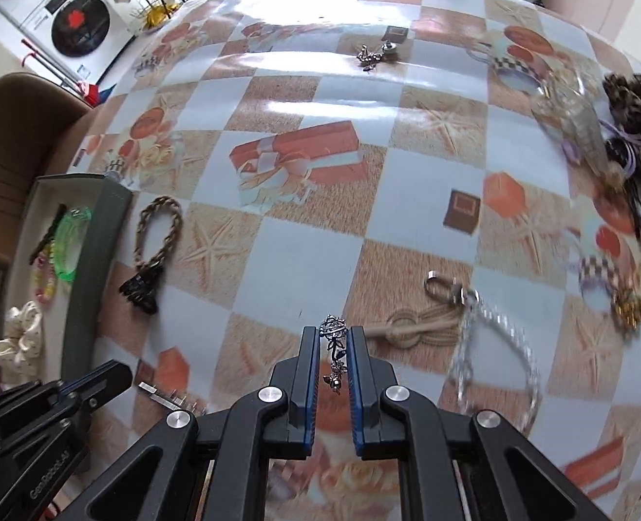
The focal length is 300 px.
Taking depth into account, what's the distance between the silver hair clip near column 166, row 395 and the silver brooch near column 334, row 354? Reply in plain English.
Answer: ~13.6 cm
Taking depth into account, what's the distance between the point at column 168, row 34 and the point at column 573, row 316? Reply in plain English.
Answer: ~55.1 cm
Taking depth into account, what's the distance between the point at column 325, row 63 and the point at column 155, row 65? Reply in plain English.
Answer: ~24.5 cm
